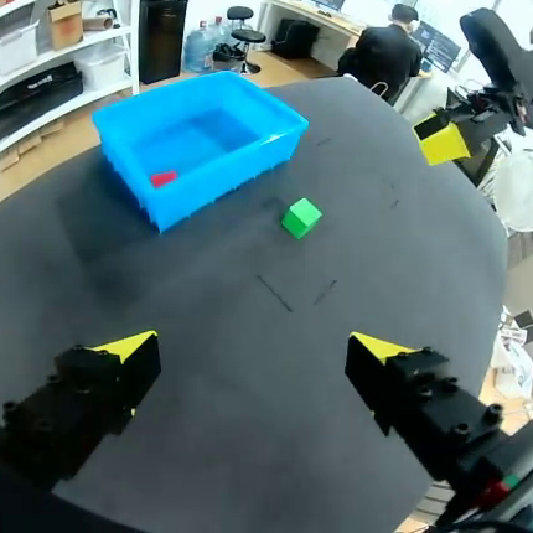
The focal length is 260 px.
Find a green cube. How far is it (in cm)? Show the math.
Position in the image: (303, 216)
Opposite edges: (288, 231), (312, 206)
Span in the image = √((312 − 288)² + (231 − 206)²) = 35 px
Actual span ≈ 4.0 cm
Depth = focal length × actual span ÷ span in the image = 260 × 4.0 ÷ 35 = 29.7 cm
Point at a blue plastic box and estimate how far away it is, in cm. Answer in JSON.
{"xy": [213, 129], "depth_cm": 36.3}
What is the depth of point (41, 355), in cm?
17.4
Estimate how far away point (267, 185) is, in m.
0.333
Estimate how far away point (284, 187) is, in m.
0.338
